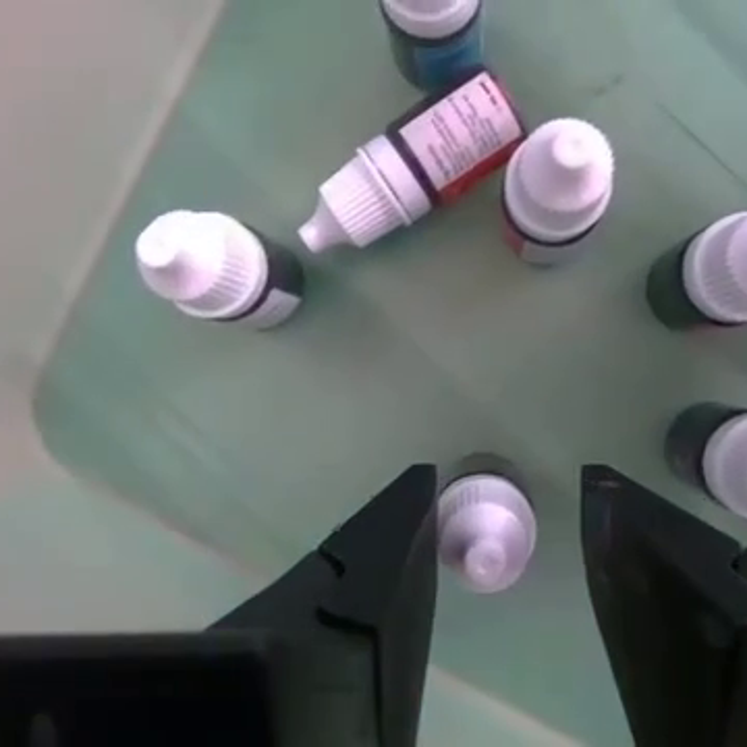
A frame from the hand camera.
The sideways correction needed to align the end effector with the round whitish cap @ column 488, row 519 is 0.4 centimetres to the left.
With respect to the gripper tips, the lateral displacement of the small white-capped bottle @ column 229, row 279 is 4.7 centimetres to the left.
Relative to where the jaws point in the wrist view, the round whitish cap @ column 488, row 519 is 0.5 centimetres down.
